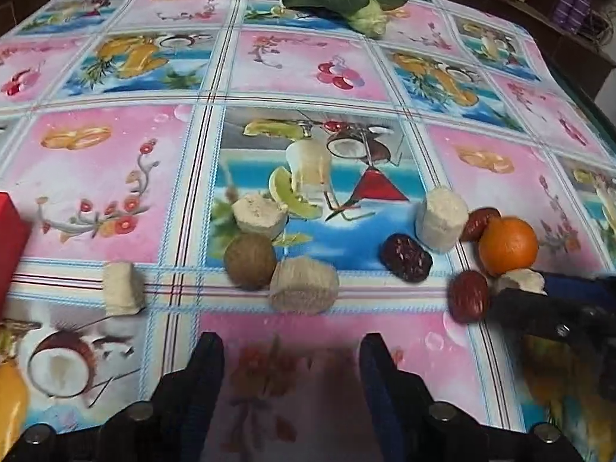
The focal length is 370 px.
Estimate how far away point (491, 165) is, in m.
0.240
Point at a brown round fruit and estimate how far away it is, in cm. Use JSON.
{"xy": [468, 296], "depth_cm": 15.4}
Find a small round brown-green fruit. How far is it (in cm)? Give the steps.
Pixel: (248, 258)
Opposite edges: (242, 289), (257, 234)
Size in the image = √((257 − 242)² + (289 − 234)²) = 57 px
True size ≈ 2.4 cm
Distance = focal length × true size / size in the image = 370 × 2.4 / 57 = 15.6 cm
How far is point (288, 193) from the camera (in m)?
0.196
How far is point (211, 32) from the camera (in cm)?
31.6
